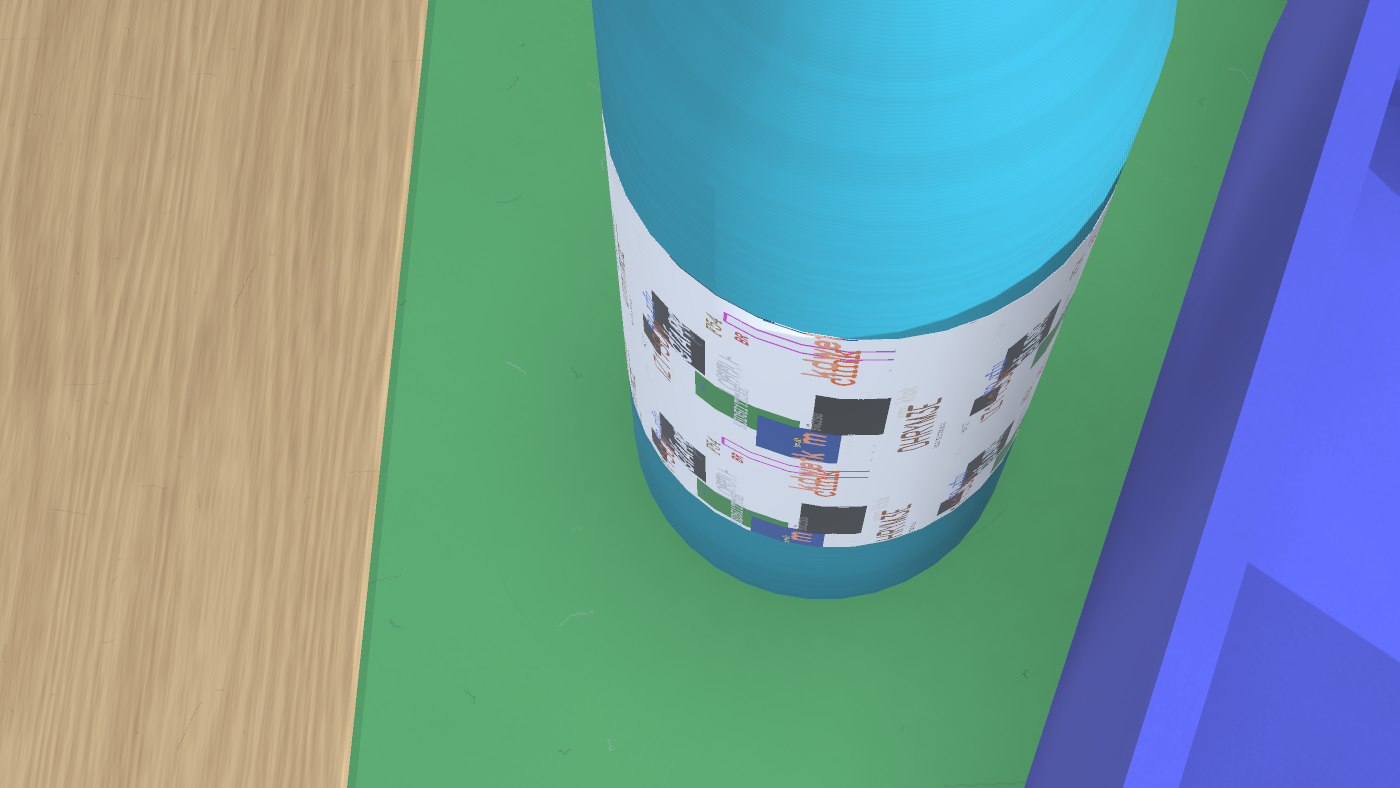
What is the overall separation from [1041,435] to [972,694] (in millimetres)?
55

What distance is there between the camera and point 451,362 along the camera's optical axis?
0.488m

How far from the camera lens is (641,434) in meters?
0.452

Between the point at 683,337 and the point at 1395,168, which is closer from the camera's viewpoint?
the point at 683,337

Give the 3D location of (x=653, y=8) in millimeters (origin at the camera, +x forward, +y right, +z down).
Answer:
(291, -6, -47)

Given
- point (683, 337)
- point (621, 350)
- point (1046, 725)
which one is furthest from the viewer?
point (621, 350)

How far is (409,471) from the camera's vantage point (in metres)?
0.481

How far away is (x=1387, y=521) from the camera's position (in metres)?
0.474

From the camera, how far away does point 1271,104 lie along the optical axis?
0.437 metres

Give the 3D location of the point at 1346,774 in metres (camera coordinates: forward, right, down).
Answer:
(0.457, 0.124, 0.073)

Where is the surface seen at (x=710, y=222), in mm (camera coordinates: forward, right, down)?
(309, 1, -22)

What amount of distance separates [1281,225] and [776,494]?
0.107 meters

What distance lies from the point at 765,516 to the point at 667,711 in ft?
0.200

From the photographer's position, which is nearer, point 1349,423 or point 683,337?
point 683,337

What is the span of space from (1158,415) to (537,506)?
0.407ft

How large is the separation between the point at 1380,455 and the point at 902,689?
0.108 meters

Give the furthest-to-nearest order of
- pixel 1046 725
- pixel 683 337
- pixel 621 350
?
1. pixel 621 350
2. pixel 1046 725
3. pixel 683 337

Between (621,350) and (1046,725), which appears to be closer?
(1046,725)

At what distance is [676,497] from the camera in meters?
0.452

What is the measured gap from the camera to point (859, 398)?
354 mm

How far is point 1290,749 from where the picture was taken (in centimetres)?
45.9

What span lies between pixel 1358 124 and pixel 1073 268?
1.83 inches

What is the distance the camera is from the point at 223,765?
3.693 ft
